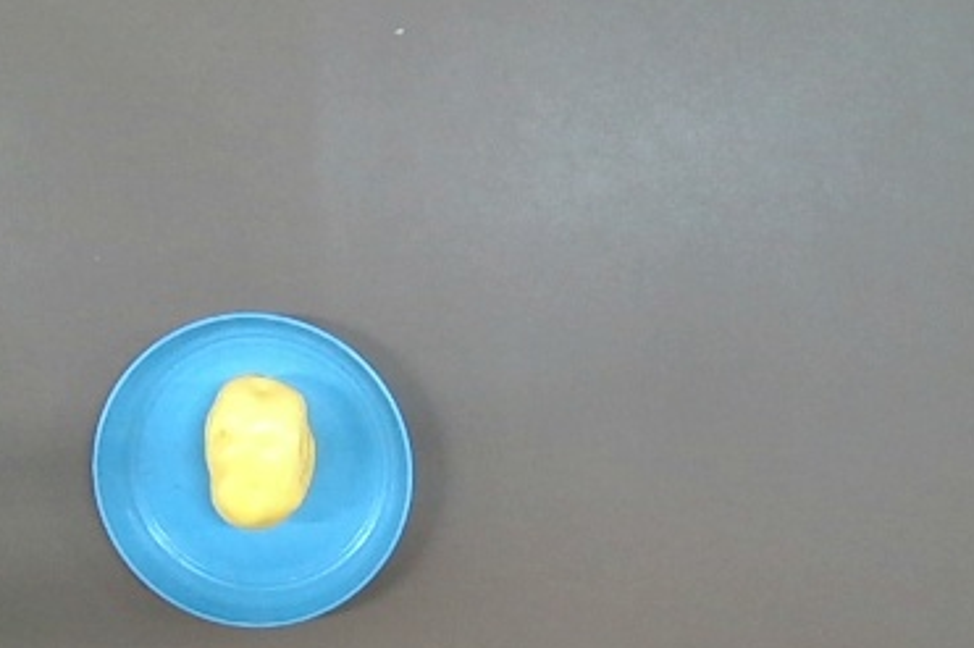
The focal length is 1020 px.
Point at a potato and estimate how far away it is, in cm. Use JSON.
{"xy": [261, 452], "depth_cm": 59.1}
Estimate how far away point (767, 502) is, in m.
0.654
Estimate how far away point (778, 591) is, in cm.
66.3
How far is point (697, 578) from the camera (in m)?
0.662
